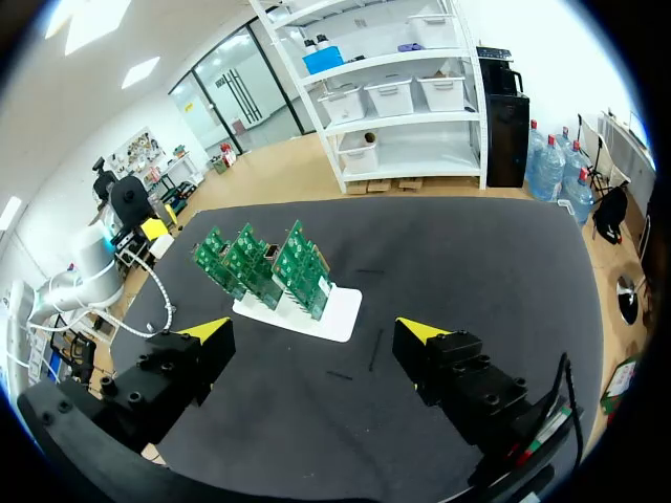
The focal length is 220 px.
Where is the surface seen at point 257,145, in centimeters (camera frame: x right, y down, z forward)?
(-122.4, -189.3, 379.3)

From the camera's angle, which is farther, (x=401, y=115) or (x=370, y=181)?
(x=370, y=181)

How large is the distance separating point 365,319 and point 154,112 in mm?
5041

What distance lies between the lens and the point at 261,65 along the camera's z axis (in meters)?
2.518

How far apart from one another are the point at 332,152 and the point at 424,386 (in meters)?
1.668

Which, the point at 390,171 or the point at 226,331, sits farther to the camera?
the point at 390,171

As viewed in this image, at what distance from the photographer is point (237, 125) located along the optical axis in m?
3.526

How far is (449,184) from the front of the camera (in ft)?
4.638

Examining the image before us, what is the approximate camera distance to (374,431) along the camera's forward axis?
0.175 metres

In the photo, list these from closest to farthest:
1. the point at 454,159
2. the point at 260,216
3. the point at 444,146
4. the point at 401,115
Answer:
the point at 260,216 → the point at 401,115 → the point at 454,159 → the point at 444,146

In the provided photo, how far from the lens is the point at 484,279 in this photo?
241mm

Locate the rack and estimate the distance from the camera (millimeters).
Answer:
[341, 313], 296 millimeters

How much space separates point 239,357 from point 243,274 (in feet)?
0.516

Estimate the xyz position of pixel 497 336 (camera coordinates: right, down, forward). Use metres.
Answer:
(0.210, 0.111, 0.185)

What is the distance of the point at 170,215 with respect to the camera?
244 mm

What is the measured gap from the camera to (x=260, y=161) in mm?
3212

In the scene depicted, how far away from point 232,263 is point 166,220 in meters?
0.116

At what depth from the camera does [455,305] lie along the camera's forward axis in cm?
23.9
